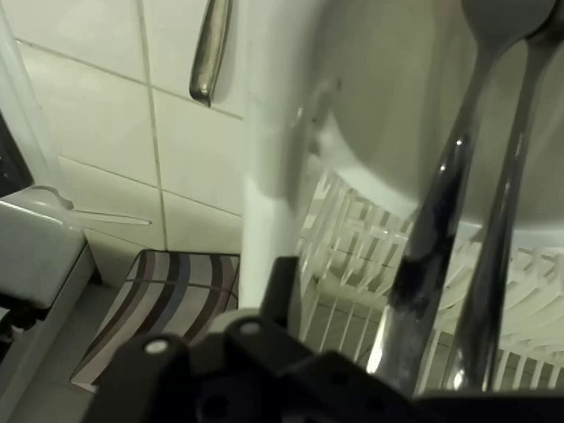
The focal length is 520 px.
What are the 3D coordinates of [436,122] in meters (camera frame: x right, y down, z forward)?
(0.048, -0.028, 0.158)

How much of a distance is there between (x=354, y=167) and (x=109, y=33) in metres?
0.209

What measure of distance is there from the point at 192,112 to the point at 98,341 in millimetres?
242

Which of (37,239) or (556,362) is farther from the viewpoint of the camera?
(37,239)

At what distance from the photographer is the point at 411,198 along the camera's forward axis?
0.161 metres

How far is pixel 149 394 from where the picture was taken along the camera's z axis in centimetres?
9.7

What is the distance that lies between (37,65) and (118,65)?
0.062m

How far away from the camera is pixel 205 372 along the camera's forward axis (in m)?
0.113

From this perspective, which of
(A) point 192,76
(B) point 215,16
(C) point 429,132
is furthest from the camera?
(A) point 192,76

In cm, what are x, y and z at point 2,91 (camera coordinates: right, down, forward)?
(-19.9, -8.6, 40.4)

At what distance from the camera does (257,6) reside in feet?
0.380

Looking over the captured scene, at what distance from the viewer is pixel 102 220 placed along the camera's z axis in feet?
1.652

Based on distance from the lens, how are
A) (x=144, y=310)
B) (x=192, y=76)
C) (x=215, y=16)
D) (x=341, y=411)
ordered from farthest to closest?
(x=144, y=310)
(x=192, y=76)
(x=215, y=16)
(x=341, y=411)

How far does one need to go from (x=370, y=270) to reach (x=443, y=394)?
0.310 m

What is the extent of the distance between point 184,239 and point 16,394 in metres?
0.225

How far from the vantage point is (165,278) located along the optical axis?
486 millimetres

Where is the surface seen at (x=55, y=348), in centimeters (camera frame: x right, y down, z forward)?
(-23.7, 14.5, 58.8)

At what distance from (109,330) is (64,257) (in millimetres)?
113

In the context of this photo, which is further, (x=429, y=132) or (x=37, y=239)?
(x=37, y=239)

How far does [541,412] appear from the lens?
8.6 cm

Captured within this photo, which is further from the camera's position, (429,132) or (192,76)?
(192,76)

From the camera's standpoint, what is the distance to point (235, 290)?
460 mm

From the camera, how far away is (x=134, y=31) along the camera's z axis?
11.70 inches
